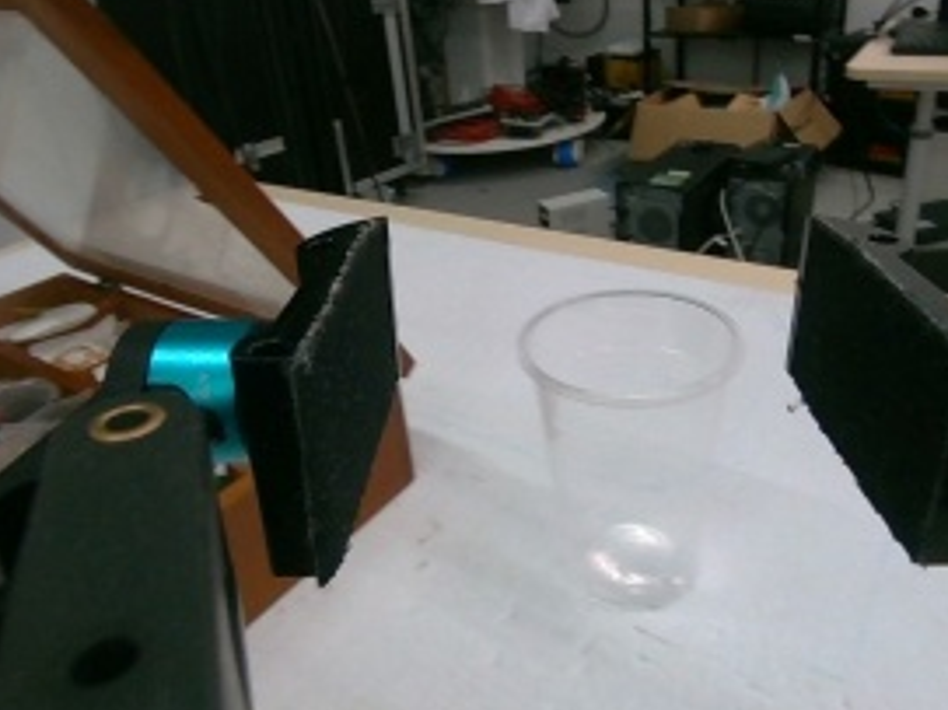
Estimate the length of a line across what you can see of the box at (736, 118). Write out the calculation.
True size ≈ 70.7 cm
Edge pixels: (636, 125), (832, 113)
Size in pixels = √((832 - 636)² + (125 - 113)²) = 196 px
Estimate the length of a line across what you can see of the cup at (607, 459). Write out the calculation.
True size ≈ 10.3 cm
Edge pixels: (584, 584), (639, 292)
Size in pixels = √((639 - 584)² + (584 - 292)²) = 297 px
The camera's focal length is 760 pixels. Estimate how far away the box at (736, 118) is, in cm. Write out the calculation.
Distance from the camera = focal length · true size / size in pixels = 760 · 70.7 / 196 = 274.1 cm
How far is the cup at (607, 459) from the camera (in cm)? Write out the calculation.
Distance from the camera = focal length · true size / size in pixels = 760 · 10.3 / 297 = 26.4 cm
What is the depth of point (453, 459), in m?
0.34
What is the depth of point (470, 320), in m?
0.46
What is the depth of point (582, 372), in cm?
26.7
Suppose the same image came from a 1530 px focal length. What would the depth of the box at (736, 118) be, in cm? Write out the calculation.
Distance from the camera = focal length · true size / size in pixels = 1530 · 70.7 / 196 = 551.9 cm
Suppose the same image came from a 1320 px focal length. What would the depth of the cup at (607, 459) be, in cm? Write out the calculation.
Distance from the camera = focal length · true size / size in pixels = 1320 · 10.3 / 297 = 45.8 cm
